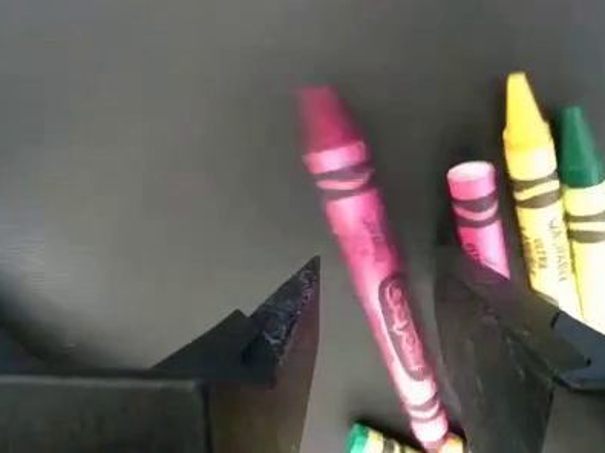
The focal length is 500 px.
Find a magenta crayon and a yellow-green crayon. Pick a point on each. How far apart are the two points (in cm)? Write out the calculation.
Magenta crayon: pixel (336, 153), depth ≈ 9.9 cm
Yellow-green crayon: pixel (530, 149), depth ≈ 9.0 cm
Offset in the image plane ≈ 3.5 cm
Depth offset = 9.9 - 9.0 = 0.9 cm
Distance = sqrt(offset in the image plane^2 + depth offset^2) = sqrt(3.5^2 + 0.9^2) = 3.6 cm
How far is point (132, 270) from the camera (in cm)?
12.4
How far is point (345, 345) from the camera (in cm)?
12.5
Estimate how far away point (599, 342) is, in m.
0.062
